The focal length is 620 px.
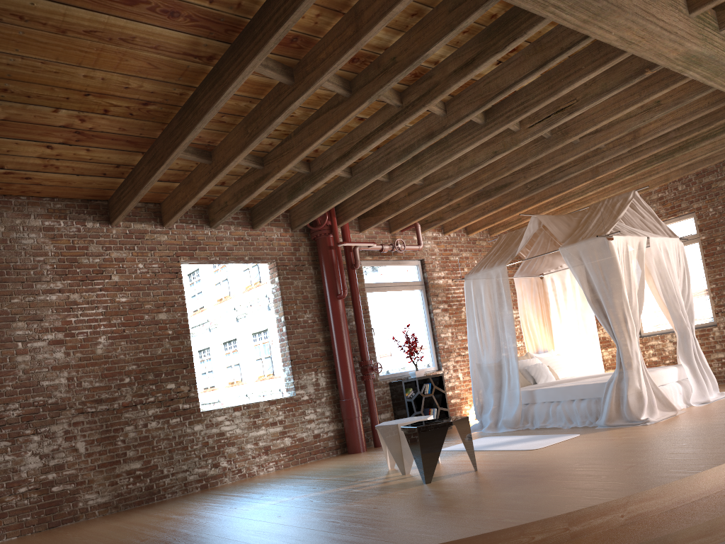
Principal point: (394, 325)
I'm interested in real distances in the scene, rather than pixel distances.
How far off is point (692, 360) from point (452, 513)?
5018 mm

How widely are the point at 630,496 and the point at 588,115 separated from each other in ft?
15.2

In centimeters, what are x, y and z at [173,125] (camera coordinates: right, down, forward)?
(-194, -176, 547)

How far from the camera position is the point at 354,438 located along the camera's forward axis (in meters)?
8.26

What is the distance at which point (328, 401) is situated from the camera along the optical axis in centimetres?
842

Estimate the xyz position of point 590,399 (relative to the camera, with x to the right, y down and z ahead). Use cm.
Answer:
(229, 86, 726)

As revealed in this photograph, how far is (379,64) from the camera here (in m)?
5.12

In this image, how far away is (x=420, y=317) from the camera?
9881 millimetres

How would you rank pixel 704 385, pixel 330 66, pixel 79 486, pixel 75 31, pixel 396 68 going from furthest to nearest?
pixel 704 385 > pixel 79 486 > pixel 396 68 > pixel 330 66 > pixel 75 31

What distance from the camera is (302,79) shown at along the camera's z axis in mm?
4947

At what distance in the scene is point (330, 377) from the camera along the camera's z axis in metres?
8.50

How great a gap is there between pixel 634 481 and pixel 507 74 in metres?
3.62

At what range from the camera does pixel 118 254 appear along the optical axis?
6957mm

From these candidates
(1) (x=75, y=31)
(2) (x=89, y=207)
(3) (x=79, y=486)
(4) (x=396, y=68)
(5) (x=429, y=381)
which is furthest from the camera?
(5) (x=429, y=381)

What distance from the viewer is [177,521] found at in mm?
5439

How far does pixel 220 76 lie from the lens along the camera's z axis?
4.73 m

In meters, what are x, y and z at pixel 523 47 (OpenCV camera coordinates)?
(1.12, -2.42, 5.42)

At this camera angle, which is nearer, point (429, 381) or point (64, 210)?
point (64, 210)

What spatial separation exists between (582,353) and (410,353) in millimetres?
2567

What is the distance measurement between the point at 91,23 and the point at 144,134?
1624 millimetres

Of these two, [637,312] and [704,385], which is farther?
[704,385]

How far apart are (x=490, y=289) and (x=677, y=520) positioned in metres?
4.81

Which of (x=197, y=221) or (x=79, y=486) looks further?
(x=197, y=221)
